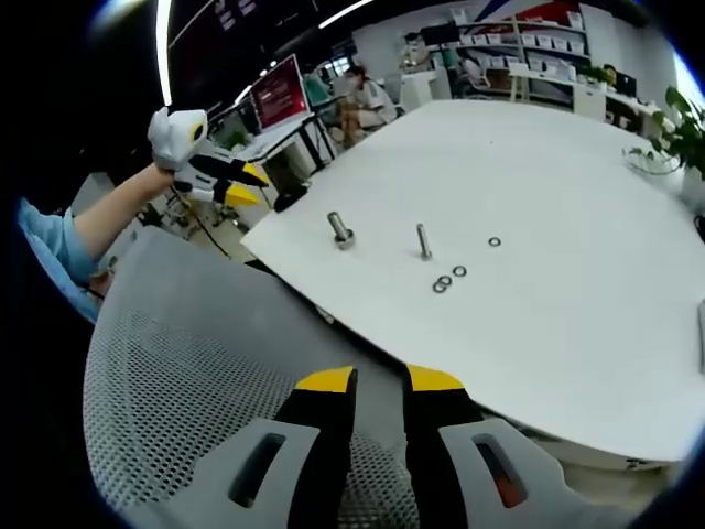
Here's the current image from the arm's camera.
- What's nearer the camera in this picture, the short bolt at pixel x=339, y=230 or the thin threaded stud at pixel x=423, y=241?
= thin threaded stud
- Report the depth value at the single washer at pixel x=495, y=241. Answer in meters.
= 0.306
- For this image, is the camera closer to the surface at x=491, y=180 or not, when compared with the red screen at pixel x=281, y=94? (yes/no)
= Yes
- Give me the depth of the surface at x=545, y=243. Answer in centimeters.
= 26.9
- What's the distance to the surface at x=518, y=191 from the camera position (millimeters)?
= 359
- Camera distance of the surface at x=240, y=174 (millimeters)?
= 291
